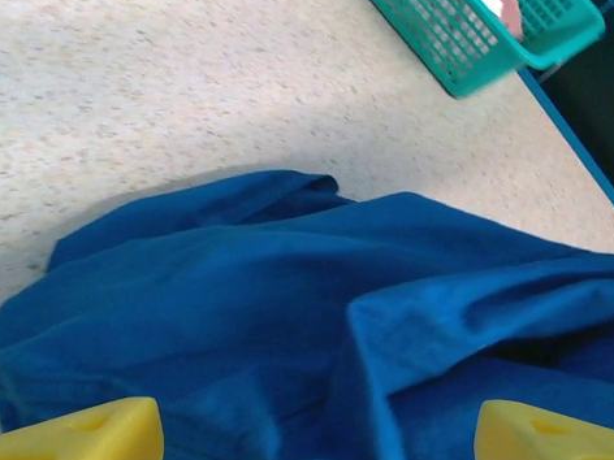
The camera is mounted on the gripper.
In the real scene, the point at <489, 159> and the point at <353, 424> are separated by 0.478 m, point to point.
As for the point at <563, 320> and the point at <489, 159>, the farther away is the point at <489, 159>.
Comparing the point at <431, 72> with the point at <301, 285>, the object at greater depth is the point at <431, 72>.
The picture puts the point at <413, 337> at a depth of 0.156 m.
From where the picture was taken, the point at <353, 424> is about 0.148 m away.
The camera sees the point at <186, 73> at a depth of 0.420 m.
